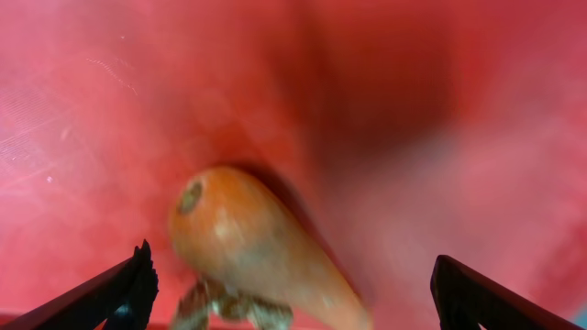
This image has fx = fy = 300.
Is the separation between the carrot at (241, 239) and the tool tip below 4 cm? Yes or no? Yes
